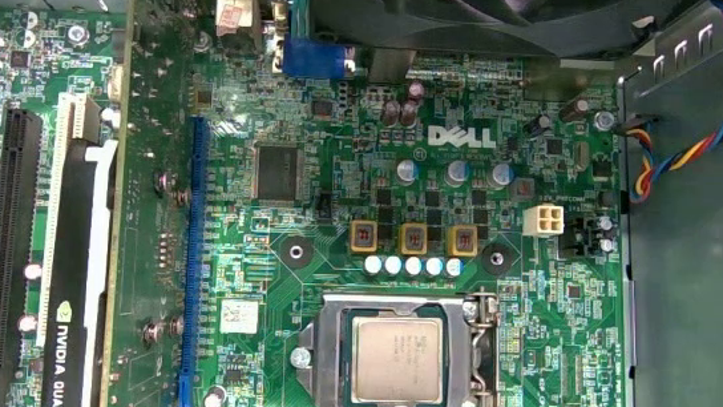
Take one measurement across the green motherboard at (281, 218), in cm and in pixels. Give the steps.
Actual size: about 21.8 cm
Endpoints: (34, 233), (619, 198)
Size in the image = sqrt((619 - 34)^2 + (233 - 198)^2) = 586 px
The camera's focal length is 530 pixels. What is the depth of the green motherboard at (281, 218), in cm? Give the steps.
Depth = focal length * actual size / size in the image = 530 * 21.8 / 586 = 19.7 cm
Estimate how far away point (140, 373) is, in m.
0.136
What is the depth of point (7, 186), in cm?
17.9
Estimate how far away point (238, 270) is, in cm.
19.1
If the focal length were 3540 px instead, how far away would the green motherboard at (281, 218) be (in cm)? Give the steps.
Depth = focal length * actual size / size in the image = 3540 * 21.8 / 586 = 131.7 cm
